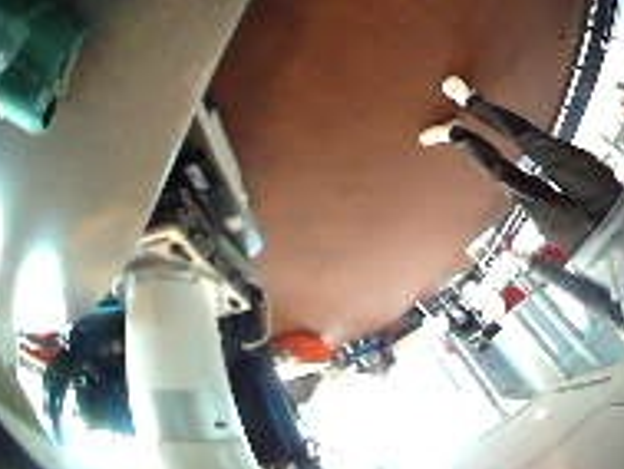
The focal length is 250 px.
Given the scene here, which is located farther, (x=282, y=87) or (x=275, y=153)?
(x=275, y=153)

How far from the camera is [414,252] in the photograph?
7.810 feet

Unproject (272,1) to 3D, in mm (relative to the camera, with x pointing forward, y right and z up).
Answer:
(520, -150, 672)

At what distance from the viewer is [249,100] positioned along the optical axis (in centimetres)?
77.9

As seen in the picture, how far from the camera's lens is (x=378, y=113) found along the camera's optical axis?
3.213 feet

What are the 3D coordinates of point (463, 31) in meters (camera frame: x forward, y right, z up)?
(0.719, 0.696, 0.863)

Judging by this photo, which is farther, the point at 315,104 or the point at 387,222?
the point at 387,222

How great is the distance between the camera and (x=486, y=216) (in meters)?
2.571

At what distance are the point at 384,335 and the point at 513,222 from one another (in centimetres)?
344.9

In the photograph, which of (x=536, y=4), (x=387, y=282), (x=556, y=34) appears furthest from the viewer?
(x=387, y=282)

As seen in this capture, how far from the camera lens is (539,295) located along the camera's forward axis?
3.559m

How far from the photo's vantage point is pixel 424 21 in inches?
25.85

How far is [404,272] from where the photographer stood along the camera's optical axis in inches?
105.94

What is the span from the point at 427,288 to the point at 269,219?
3295 millimetres

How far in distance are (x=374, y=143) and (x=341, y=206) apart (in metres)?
0.428

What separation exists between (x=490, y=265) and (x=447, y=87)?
3.757m

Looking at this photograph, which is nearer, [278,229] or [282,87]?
[282,87]

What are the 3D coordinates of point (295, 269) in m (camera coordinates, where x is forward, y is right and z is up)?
(1.806, -0.114, -0.242)

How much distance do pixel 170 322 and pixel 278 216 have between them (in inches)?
44.28

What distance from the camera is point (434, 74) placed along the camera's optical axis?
878mm

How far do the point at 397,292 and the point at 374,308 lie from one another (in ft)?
1.220

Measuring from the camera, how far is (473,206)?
2156 millimetres

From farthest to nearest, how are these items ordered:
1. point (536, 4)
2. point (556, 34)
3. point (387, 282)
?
point (387, 282) → point (556, 34) → point (536, 4)
